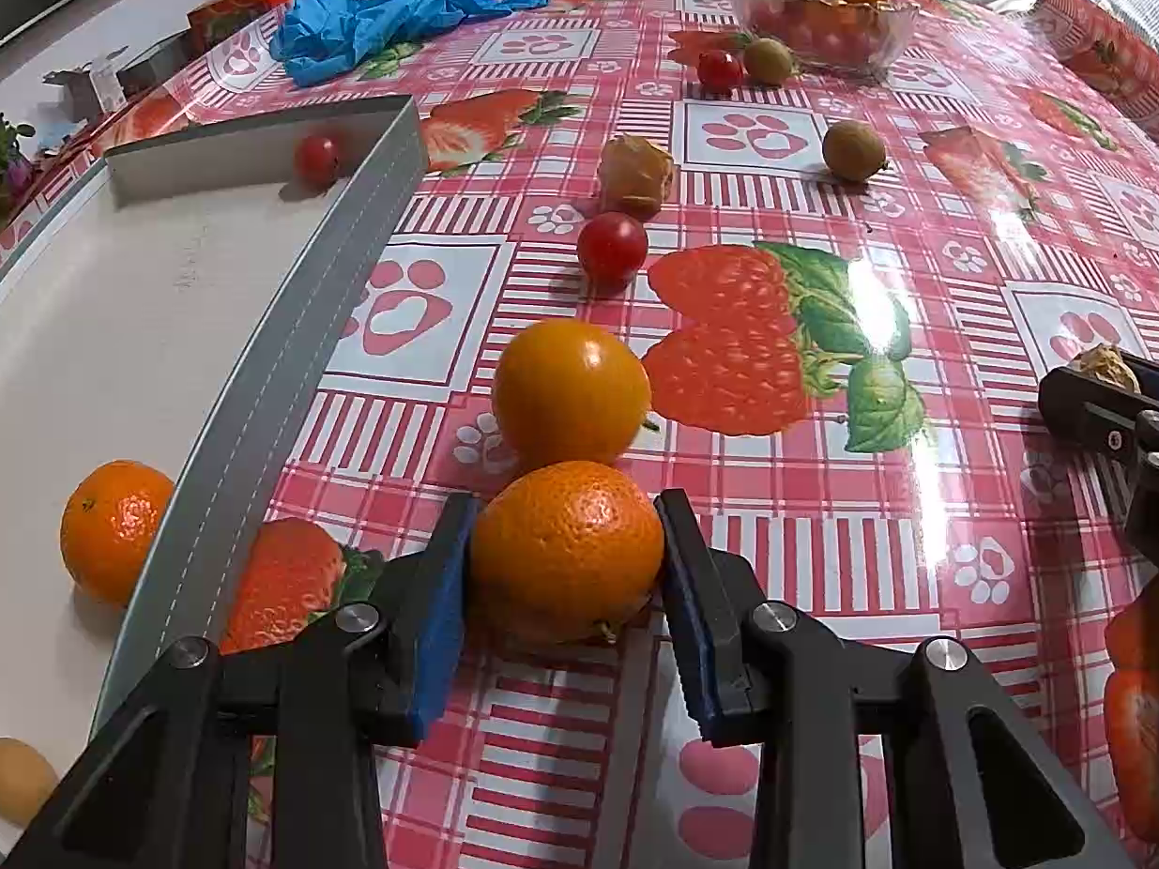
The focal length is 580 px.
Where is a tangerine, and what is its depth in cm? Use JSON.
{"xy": [565, 554], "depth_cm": 9.0}
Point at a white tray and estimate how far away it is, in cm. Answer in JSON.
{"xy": [106, 346], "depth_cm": 18.0}
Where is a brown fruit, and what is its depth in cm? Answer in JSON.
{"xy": [852, 147], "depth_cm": 19.9}
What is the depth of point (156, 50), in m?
1.33
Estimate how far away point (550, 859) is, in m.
0.08
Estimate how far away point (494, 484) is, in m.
0.14
